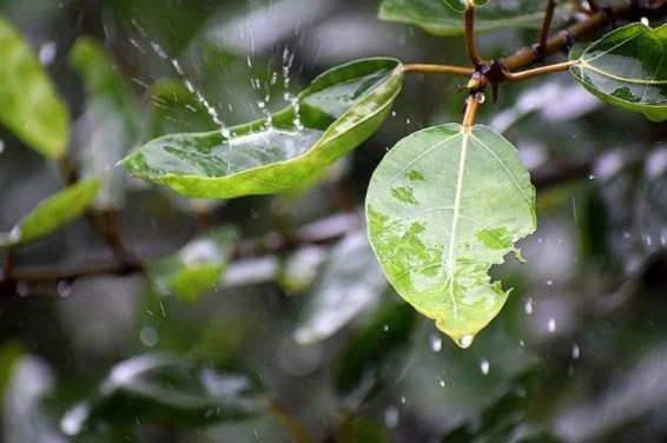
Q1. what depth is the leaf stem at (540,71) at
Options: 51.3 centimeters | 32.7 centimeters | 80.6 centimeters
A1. 51.3 centimeters

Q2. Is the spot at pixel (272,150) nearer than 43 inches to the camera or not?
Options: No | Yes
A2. Yes

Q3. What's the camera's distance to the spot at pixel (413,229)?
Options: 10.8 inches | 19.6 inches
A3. 19.6 inches

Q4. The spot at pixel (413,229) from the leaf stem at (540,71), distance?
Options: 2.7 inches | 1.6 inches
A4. 2.7 inches

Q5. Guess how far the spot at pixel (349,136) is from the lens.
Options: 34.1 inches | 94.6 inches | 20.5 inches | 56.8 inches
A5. 20.5 inches

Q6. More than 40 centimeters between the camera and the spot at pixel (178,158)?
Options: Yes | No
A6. Yes

